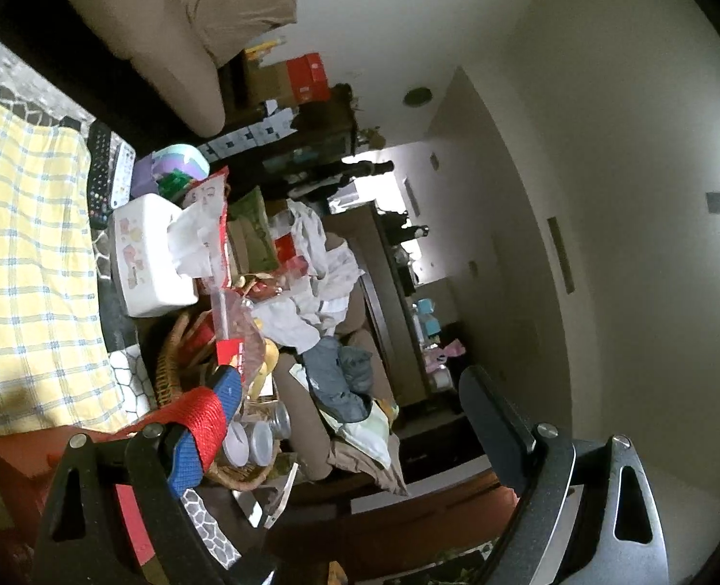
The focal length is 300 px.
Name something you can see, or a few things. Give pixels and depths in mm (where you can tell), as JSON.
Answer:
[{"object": "box", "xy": [20, 458]}, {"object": "red strap", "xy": [199, 419], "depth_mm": 78}]

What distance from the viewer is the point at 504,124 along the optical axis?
6.874 feet

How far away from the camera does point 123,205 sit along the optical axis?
33.1 centimetres

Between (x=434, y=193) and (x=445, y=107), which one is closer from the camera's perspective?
(x=445, y=107)

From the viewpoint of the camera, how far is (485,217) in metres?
2.902

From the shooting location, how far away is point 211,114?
96.1 cm

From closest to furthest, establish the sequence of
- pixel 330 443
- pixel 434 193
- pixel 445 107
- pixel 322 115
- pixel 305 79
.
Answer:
pixel 330 443 → pixel 305 79 → pixel 322 115 → pixel 445 107 → pixel 434 193

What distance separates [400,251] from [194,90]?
169.7 centimetres

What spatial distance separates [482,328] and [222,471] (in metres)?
3.838

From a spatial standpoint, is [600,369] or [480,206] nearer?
[600,369]

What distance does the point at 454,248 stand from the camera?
3.848m

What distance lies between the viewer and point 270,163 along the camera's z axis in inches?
92.98

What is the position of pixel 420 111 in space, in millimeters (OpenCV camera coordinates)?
(718, -2087, 2941)

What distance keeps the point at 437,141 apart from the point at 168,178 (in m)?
3.535

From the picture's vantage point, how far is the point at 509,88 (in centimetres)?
210.1

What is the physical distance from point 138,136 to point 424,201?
3.925m

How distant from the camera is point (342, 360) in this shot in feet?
4.970

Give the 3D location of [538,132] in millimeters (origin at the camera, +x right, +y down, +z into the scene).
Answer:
(1629, -1427, 2057)
